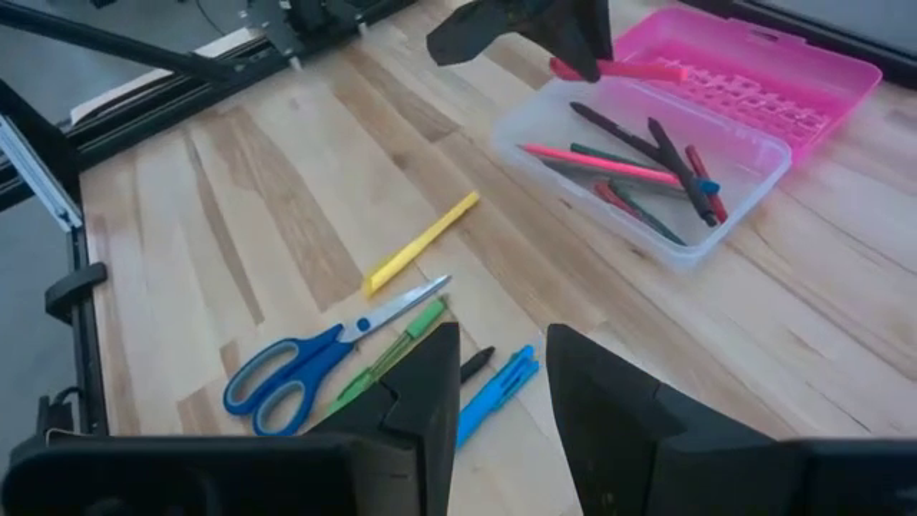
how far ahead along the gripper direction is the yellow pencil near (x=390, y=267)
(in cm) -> 27.5 cm
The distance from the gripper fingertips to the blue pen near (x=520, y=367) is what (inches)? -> 8.8 in
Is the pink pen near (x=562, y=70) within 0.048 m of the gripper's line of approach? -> nope
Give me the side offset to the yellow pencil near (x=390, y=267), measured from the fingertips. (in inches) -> left 2.8 in
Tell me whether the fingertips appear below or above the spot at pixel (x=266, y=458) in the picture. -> above
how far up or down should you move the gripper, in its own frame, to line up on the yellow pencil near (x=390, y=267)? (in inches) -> down 3.5 in
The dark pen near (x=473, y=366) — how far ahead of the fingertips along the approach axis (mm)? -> 192 mm
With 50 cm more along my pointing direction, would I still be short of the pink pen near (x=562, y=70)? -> nope
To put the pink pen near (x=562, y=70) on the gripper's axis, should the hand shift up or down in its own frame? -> up
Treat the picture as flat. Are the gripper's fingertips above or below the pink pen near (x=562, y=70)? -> below
